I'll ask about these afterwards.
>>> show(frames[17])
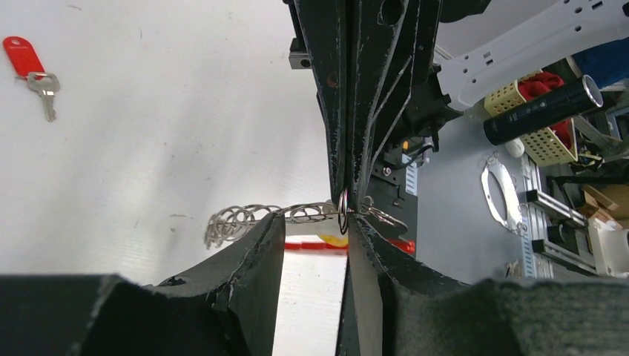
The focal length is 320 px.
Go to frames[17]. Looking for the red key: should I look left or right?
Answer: left
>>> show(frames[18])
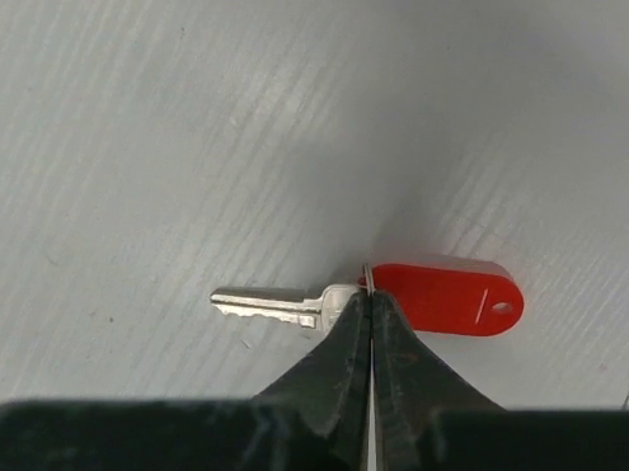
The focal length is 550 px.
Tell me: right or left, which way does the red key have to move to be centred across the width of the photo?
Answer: left
